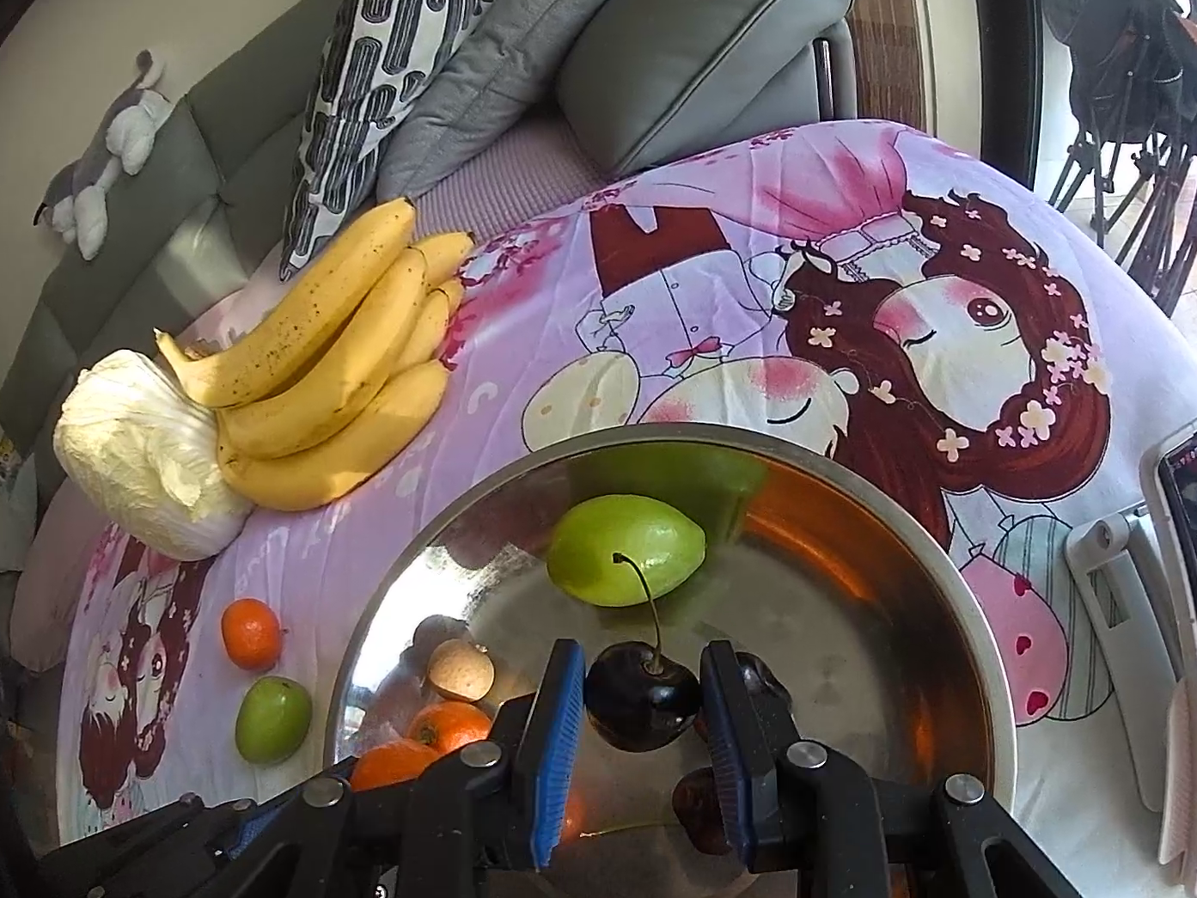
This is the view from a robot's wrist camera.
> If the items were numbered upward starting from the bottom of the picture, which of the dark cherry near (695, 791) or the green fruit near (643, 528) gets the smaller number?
the dark cherry
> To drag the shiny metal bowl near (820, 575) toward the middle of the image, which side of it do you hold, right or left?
left
